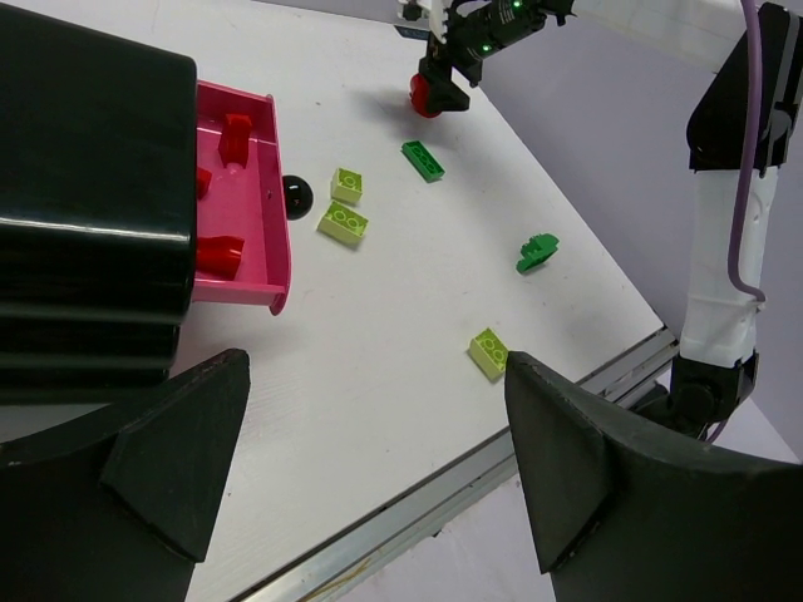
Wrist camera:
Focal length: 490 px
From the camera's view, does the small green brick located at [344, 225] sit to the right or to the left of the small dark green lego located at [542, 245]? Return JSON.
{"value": "left"}

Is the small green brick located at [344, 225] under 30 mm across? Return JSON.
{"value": false}

